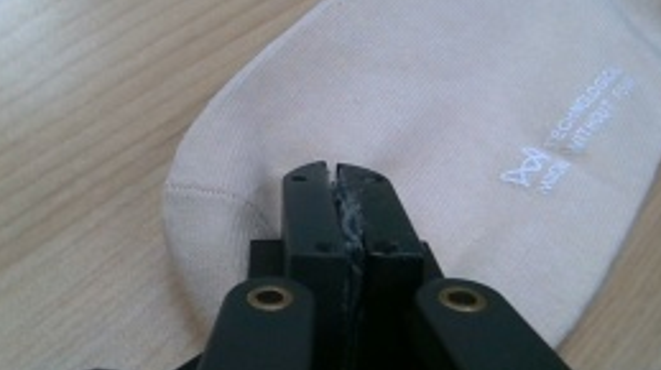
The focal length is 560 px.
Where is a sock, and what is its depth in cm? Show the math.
Location: (491, 72)
Edge pixels: (292, 31), (621, 237)
Size in the image = sqrt((621 - 292)**2 + (237 - 31)**2) = 388 px
True size ~ 9.0 cm
Distance = focal length * true size / size in the image = 560 * 9.0 / 388 = 13.0 cm
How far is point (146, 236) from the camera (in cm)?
11.5
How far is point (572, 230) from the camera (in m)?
0.12
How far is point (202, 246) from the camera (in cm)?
9.6
